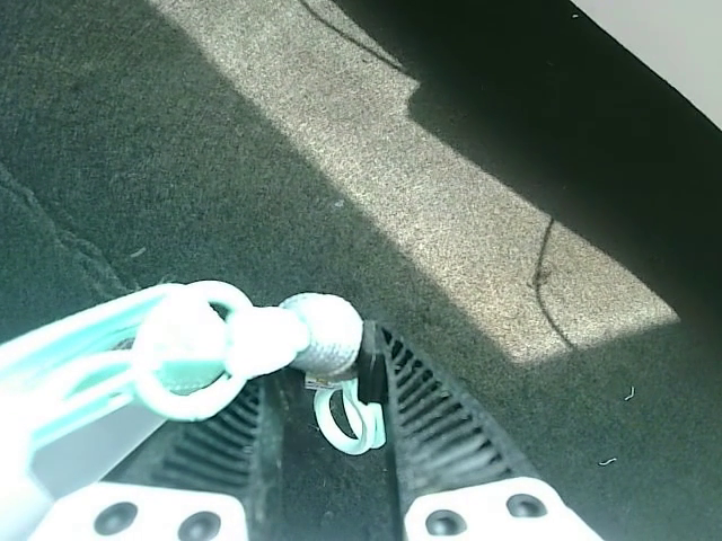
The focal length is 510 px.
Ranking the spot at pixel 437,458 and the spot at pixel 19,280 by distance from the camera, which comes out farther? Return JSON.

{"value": "spot at pixel 19,280"}

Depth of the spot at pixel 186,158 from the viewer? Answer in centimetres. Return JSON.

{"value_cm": 21.9}

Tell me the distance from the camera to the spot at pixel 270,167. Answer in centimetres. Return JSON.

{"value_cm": 22.3}

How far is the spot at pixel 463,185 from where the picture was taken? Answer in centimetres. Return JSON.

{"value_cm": 23.2}

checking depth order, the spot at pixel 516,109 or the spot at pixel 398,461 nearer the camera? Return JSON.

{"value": "spot at pixel 398,461"}

